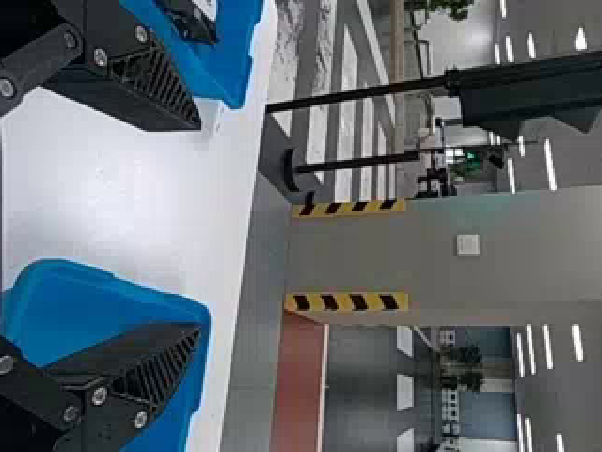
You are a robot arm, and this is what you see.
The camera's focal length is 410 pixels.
Operator: Check the photo: how much farther is point [409, 274] than point [63, 277] in feet?
Robot: 6.6
Operator: i need the depth for point [283, 42]
I need it in feet.
Robot: 9.5
Operator: Of point [254, 334] and point [307, 353], which is a longer way from the camera?
Robot: point [307, 353]
Operator: Estimate the distance between the camera and point [305, 349]. I need it in feet.
Robot: 9.5
Operator: What's the depth of point [563, 242] in this frame in feet?
Robot: 6.9
Operator: What's the 3D distance point [307, 353] to point [409, 274] in feet?
Robot: 3.3
